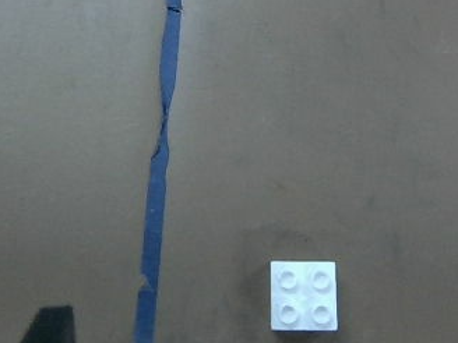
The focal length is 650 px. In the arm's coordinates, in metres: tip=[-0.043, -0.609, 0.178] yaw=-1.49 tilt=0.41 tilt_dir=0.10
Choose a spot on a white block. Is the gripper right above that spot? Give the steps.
White block: at (303, 285)
Where the gripper would land: (250, 304)
Error right in the image ~ 0.026 m
Error up in the image ~ 0.009 m
Image right, in the arm's axes = (cos(yaw), sin(yaw)) = (cos(-1.49), sin(-1.49)) = (0.081, -0.997)
Image up, in the arm's axes = (-sin(yaw), cos(yaw)) = (0.997, 0.081)
Move = error right * image right + error up * image up = 0.026 * (0.081, -0.997) + 0.009 * (0.997, 0.081) = (0.011, -0.025) m
Target = tip + move = (-0.043, -0.609) + (0.011, -0.025) = (-0.032, -0.634) m
Length of the move = sqrt(0.011**2 + (-0.025)**2) = 0.027 m
Lined up (within 0.02 m)? 0.027 >= 0.02, so no
